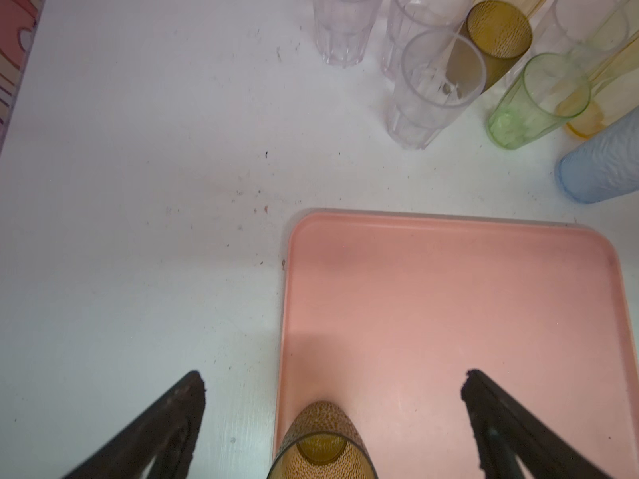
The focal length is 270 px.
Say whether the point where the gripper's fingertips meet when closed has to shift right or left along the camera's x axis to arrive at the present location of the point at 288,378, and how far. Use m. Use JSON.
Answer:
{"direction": "left", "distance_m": 0.035}

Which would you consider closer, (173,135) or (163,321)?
(163,321)

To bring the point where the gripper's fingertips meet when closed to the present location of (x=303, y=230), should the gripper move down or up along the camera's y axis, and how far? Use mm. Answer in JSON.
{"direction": "up", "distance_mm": 59}

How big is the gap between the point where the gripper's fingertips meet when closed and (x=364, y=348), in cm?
20.0

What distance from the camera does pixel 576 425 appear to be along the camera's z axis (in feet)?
0.878

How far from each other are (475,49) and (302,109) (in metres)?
0.196

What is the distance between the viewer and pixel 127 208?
0.313 metres

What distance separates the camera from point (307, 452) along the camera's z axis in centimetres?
25.9

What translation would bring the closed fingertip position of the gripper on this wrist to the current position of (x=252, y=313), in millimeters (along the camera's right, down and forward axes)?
(-75, 23, 196)

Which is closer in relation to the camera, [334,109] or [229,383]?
[229,383]

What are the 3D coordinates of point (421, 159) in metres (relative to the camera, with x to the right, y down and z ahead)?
(0.129, -0.093, 0.328)

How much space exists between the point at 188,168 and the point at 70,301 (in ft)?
0.574

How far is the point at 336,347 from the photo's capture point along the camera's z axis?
0.922ft

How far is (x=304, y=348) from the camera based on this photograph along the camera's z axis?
280 millimetres

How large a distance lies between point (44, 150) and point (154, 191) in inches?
5.34

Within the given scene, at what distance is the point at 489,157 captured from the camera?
1.081 feet

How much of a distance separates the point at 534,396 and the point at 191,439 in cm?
33.6

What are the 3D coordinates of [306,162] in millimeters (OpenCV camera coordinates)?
(-14, -87, 326)

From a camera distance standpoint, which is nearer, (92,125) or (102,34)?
(92,125)

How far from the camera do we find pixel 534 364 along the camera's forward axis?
0.915 ft

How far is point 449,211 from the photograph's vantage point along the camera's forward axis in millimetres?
316

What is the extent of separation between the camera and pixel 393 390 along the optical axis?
10.76 inches

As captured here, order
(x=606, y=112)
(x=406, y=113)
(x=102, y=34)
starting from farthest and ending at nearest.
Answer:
(x=102, y=34) → (x=606, y=112) → (x=406, y=113)

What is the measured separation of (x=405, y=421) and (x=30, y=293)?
402mm

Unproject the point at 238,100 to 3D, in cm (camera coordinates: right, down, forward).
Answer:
(-10.1, -16.3, 34.1)

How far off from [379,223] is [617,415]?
31.4cm

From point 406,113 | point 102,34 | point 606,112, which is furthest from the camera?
point 102,34
